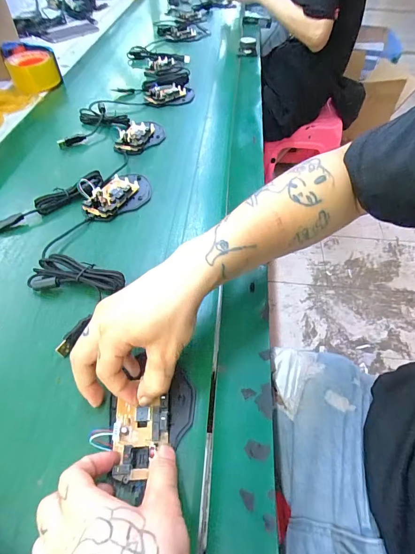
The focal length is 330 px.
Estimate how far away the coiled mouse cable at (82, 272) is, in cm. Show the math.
Edges: (28, 279), (125, 282)
Physical span ~ 11.1 cm
Span in the image = sqrt((125 - 28)**2 + (282 - 279)**2) = 97 px
Distance from the camera = focal length * physical span / span in the image = 330 * 11.1 / 97 = 37.8 cm
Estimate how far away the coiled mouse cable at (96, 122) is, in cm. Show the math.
Edges: (57, 143), (129, 118)
Physical span ~ 13.9 cm
Span in the image = sqrt((129 - 57)**2 + (143 - 118)**2) = 76 px
Distance from the camera = focal length * physical span / span in the image = 330 * 13.9 / 76 = 60.4 cm
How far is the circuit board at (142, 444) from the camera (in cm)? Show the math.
Edges: (124, 401), (124, 483)
Physical span ~ 6.6 cm
Span in the image = 483 - 401 = 82 px
Distance from the camera = focal length * physical span / span in the image = 330 * 6.6 / 82 = 26.6 cm
